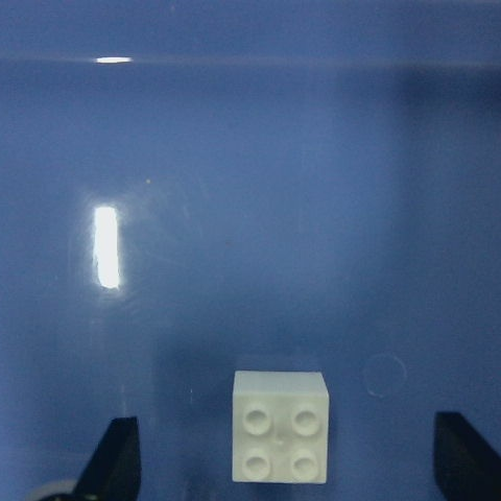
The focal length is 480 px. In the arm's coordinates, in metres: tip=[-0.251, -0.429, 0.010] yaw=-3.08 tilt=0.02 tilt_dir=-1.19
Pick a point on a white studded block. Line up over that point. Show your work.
White studded block: at (280, 407)
Spot straight below the gripper: (282, 423)
Gap right in the picture ≈ -0.001 m
Gap up in the picture ≈ 0.006 m
Picture right, in the arm's axes = (cos(yaw), sin(yaw)) = (cos(-3.08), sin(-3.08)) = (-0.998, -0.062)
Picture up, in the arm's axes = (-sin(yaw), cos(yaw)) = (0.062, -0.998)
Move = gap right × picture right + gap up × picture up = -0.001 × (-0.998, -0.062) + 0.006 × (0.062, -0.998) = (0.001, -0.006) m
Goal = tip + move = (-0.251, -0.429) + (0.001, -0.006) = (-0.250, -0.435) m
Length of the move = √(0.001² + (-0.006)²) = 0.006 m
Lined up already (within 0.02 m)? 0.006 < 0.02, so yes
